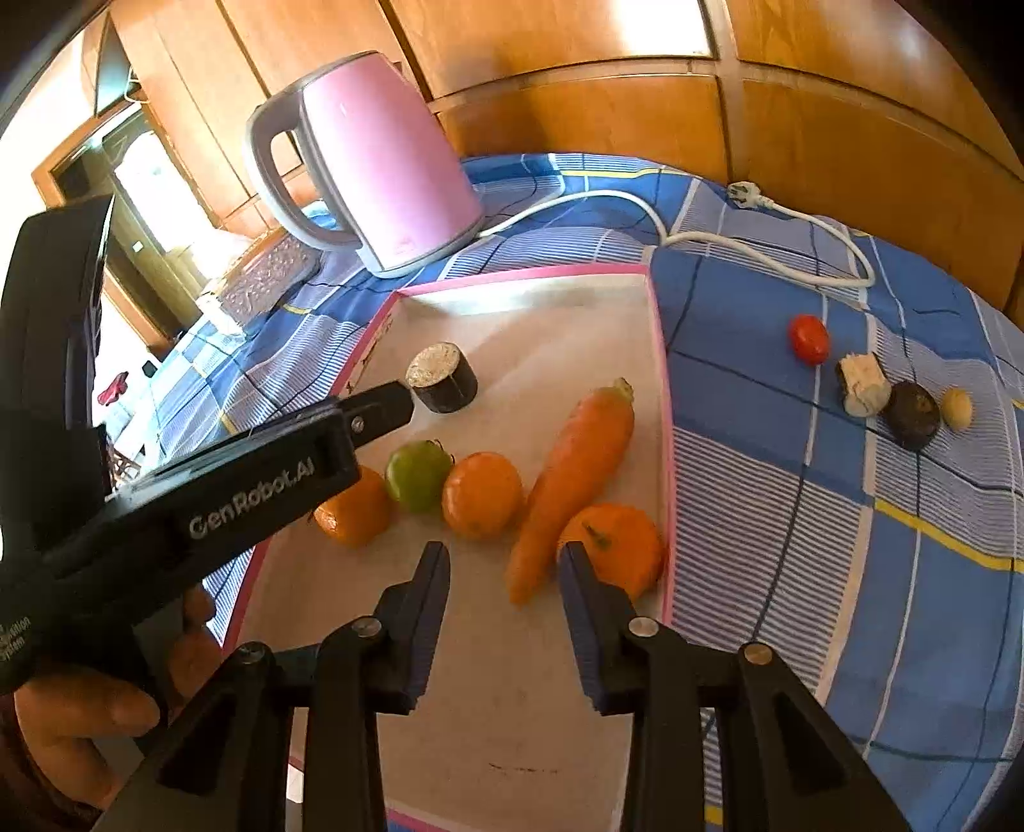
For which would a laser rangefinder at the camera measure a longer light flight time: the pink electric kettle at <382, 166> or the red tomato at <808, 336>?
The pink electric kettle
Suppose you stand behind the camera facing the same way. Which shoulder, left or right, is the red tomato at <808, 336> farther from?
Left
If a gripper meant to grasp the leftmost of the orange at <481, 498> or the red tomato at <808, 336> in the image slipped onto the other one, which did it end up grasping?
The red tomato
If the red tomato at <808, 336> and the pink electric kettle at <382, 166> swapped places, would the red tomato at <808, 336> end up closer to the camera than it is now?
No
